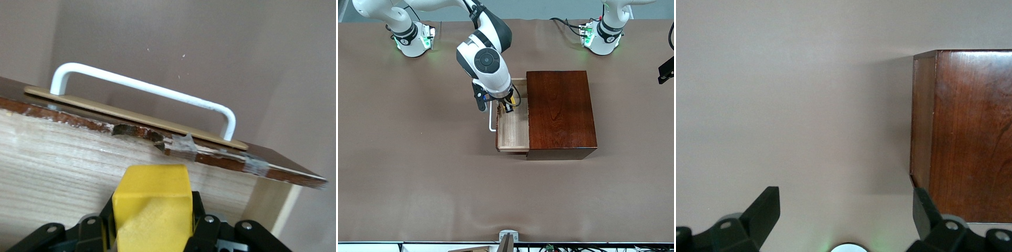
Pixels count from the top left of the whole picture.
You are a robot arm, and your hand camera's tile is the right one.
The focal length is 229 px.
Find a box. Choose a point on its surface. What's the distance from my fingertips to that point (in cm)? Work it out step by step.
Where the fingertips would meet: pixel (846, 199), depth ≈ 16.4 cm
Box: pixel (987, 137), depth ≈ 42.3 cm
Forward = object depth - fingertip depth = 42.3 - 16.4 = 25.9 cm
Right of the fingertips ≈ 24.8 cm
Down from the fingertips ≈ -1.8 cm
Distance = √(forward² + right² + down²) = √(25.9² + 24.8² + (-1.8)²) = 35.9 cm
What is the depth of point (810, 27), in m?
0.598
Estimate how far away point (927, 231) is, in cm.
12.0
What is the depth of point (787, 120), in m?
0.650
